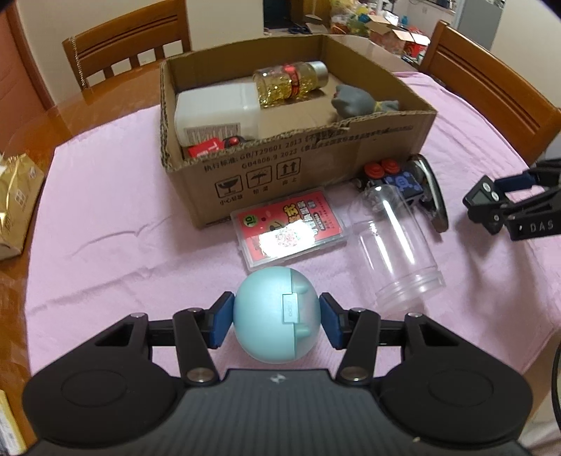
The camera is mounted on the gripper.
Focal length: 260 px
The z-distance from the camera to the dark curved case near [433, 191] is 8.4 in.
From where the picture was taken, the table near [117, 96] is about 14.4 in away.
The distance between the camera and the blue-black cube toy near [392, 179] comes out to 8.8 in.
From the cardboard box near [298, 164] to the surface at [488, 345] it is 9.4 in.
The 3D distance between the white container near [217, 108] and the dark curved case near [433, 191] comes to 8.5 in.
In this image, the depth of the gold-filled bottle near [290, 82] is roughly 10.7 in.
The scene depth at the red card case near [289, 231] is 8.3 in.
